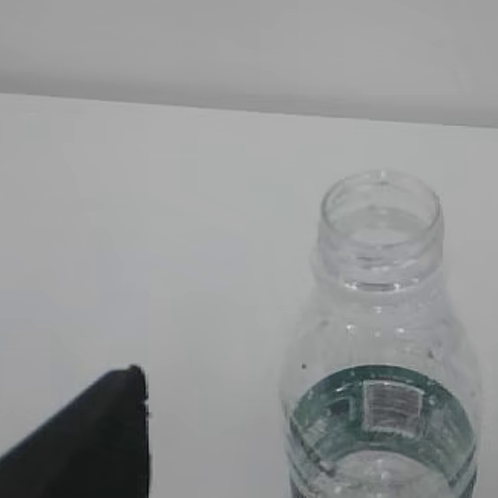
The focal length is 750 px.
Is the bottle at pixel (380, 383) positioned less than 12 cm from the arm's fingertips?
yes

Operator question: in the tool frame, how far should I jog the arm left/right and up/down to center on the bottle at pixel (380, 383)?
1.2 cm right, 4.4 cm down

